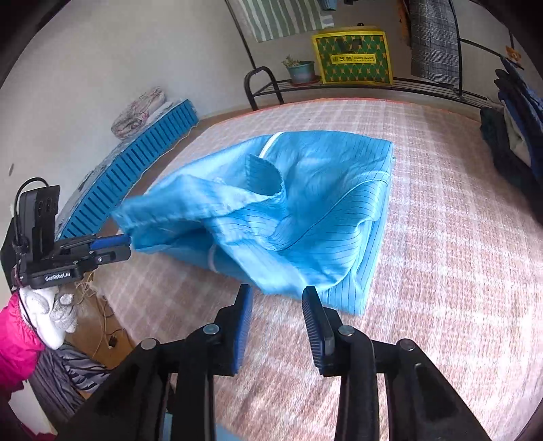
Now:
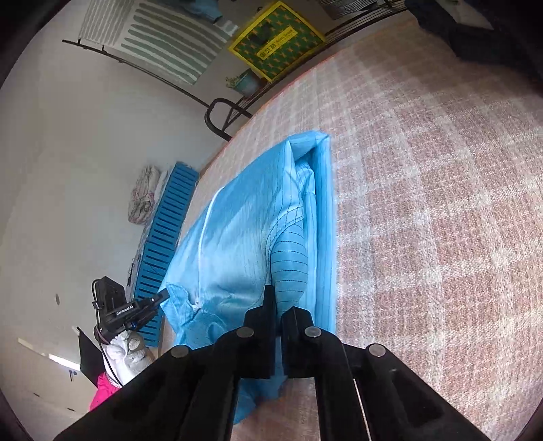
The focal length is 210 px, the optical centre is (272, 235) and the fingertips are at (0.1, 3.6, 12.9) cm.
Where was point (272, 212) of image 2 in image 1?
[372, 167]
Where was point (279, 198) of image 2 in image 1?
[380, 164]
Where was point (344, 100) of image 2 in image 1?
[405, 140]
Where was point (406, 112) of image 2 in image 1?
[447, 174]
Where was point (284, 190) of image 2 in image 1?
[385, 162]
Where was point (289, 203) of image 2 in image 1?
[386, 170]
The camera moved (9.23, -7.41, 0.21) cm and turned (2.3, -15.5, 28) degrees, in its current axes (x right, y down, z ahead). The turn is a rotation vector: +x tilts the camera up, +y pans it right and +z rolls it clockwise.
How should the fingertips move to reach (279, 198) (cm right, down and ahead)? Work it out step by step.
Same point in image 1: (380, 164)
Lens distortion: too large to triangulate
Estimated depth ≈ 14.5 cm
Right of the camera = (x - centre x) × depth / focal length = (279 - 272) × 14.5 / 210 = 0.5 cm
Down from the camera = (y - centre y) × depth / focal length = (198 - 235) × 14.5 / 210 = -2.6 cm
From the fingertips = (right, down, depth) - fingertips = (0.5, -2.6, 14.5) - (0.1, 3.6, 12.9) = (0.4, -6.2, 1.6) cm
Would closing now pinch that exact spot? no
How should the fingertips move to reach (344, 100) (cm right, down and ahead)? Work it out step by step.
Same point in image 1: (405, 140)
Lens distortion: too large to triangulate
Estimated depth ≈ 21.7 cm
Right of the camera ≈ 9.3 cm
Down from the camera ≈ -17.4 cm
From the fingertips = (right, down, depth) - fingertips = (9.3, -17.4, 21.7) - (0.1, 3.6, 12.9) = (9.2, -21.0, 8.8) cm
Would closing now pinch that exact spot? no
